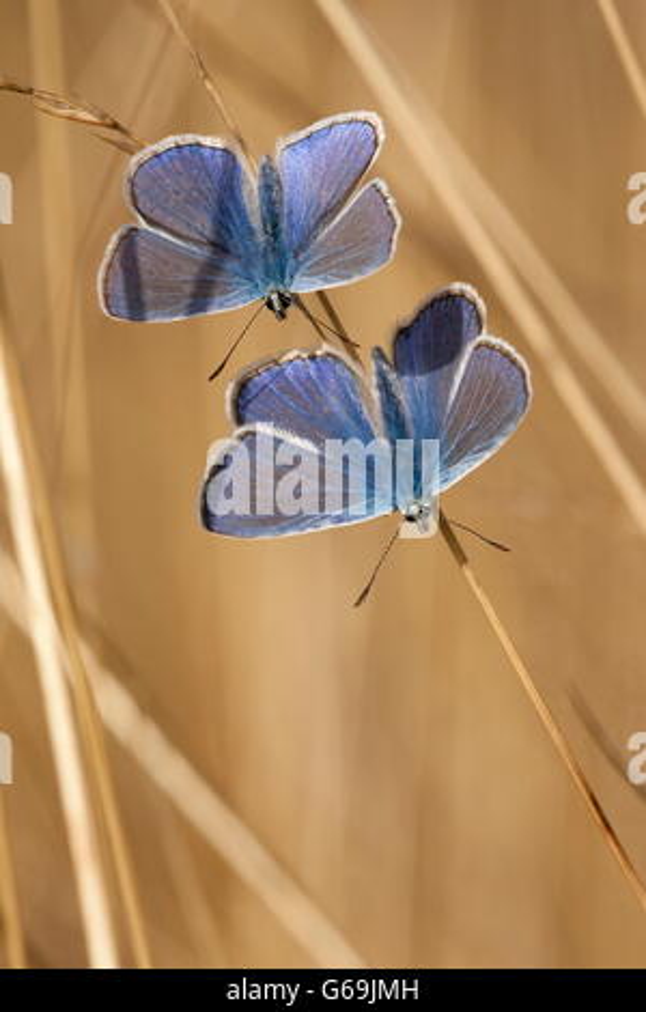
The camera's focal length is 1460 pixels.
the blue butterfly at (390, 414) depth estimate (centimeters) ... 11
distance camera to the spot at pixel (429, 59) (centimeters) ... 12
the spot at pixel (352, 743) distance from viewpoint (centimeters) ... 13
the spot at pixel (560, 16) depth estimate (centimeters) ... 12
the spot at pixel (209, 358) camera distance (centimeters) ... 13
